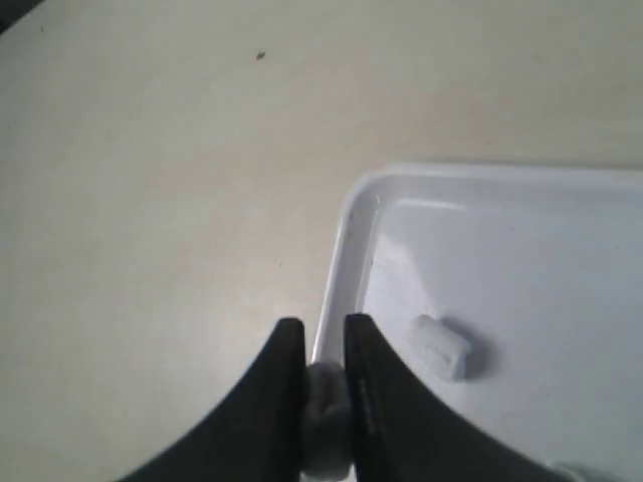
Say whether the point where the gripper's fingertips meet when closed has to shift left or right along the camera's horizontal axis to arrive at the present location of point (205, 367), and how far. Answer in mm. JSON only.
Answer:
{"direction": "left", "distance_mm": 73}

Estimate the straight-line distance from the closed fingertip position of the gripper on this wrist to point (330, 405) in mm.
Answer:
26

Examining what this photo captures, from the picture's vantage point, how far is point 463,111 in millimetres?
238

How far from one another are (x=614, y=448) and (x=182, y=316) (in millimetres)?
251

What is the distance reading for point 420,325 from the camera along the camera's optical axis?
0.22 m

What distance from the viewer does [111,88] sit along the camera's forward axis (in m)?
0.46

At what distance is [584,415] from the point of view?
0.18m

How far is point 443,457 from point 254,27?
0.33 metres

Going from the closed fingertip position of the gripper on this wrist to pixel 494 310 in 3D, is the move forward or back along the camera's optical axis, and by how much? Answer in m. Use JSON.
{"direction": "forward", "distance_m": 0.087}

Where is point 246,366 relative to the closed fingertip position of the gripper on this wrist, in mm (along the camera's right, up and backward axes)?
(-44, -51, -168)

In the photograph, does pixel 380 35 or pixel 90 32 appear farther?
pixel 90 32

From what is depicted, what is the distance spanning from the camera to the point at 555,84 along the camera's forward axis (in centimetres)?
21.5

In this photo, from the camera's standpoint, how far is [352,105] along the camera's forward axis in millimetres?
279

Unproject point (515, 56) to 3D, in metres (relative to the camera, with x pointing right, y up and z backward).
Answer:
(0.090, 0.075, -0.229)

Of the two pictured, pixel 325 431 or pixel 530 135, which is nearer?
pixel 325 431

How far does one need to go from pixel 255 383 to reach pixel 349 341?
24mm

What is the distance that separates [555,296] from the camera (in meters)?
0.20

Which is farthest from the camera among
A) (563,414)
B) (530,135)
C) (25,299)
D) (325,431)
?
(25,299)

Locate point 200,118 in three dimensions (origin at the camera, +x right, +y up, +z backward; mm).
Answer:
(-87, 74, -362)

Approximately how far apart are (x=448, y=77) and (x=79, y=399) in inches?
13.97

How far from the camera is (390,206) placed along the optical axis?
0.25 meters

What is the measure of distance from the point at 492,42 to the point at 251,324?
0.651 ft

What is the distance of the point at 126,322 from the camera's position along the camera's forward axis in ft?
1.21

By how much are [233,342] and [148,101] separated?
0.738 feet

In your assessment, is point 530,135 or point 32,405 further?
point 32,405

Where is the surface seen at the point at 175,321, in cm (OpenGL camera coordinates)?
(-9.8, -6.8, -33.5)

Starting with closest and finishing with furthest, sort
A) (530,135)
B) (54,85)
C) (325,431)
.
(325,431) < (530,135) < (54,85)
